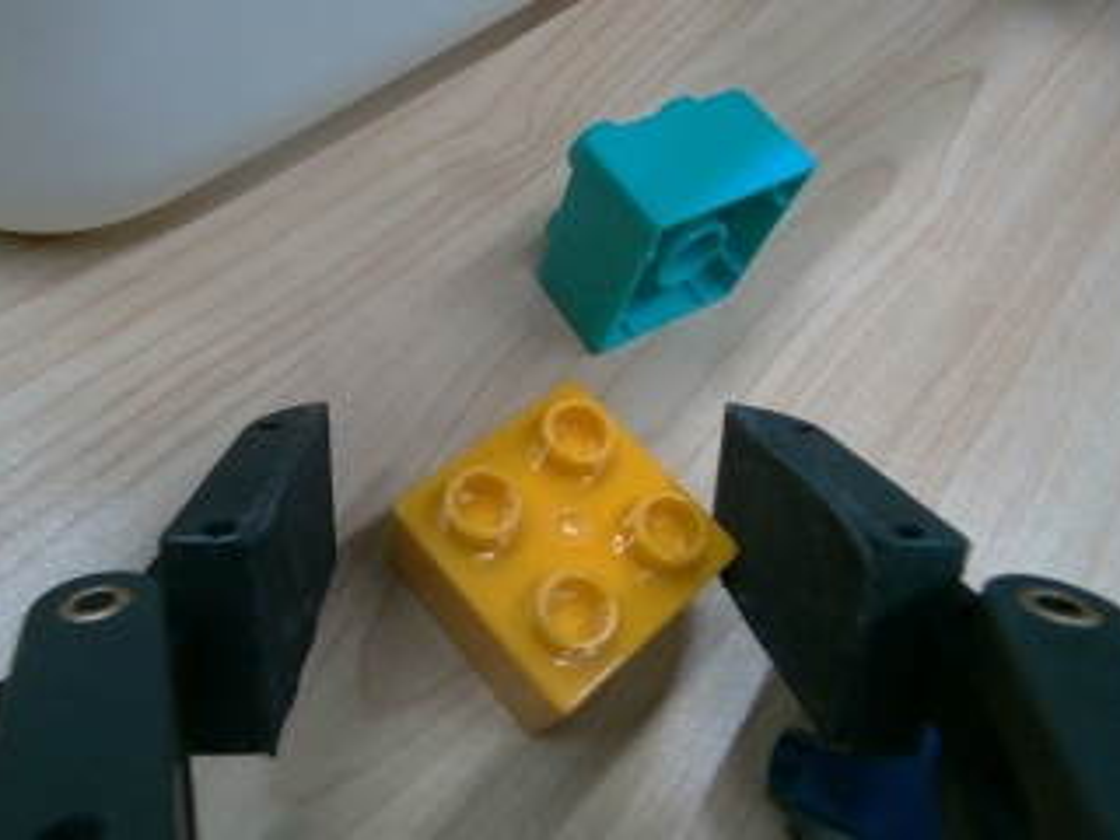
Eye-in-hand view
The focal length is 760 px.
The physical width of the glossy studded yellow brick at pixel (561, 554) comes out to 3.5 cm.
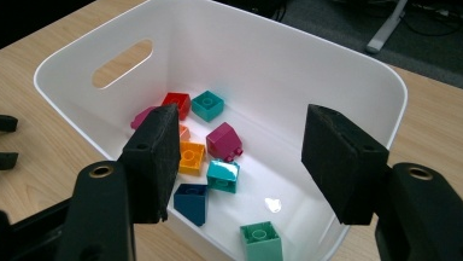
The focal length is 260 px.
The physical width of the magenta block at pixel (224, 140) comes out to 4.0 cm.
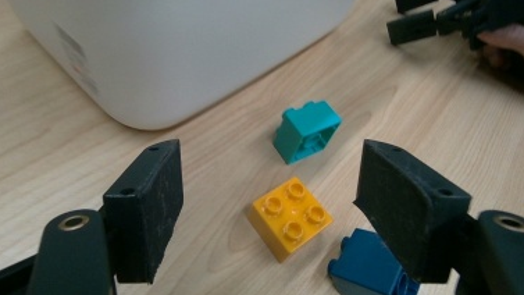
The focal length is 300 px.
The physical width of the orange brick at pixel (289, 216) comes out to 3.5 cm.
